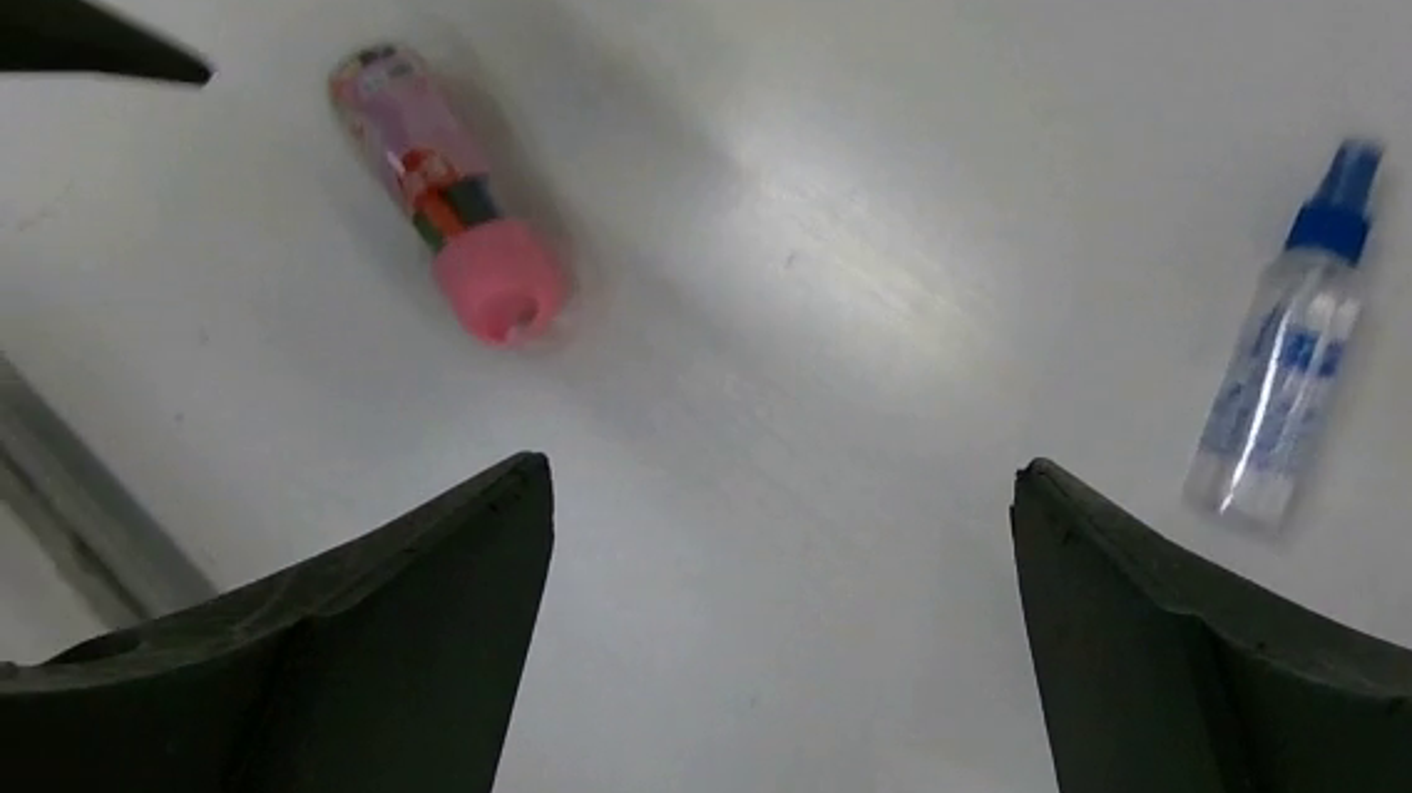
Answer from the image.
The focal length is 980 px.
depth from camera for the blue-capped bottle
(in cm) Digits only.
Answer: 31.0
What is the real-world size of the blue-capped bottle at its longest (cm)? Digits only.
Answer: 12.8
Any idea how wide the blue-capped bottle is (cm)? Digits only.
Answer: 3.1
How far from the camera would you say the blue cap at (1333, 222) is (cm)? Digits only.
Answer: 30.9
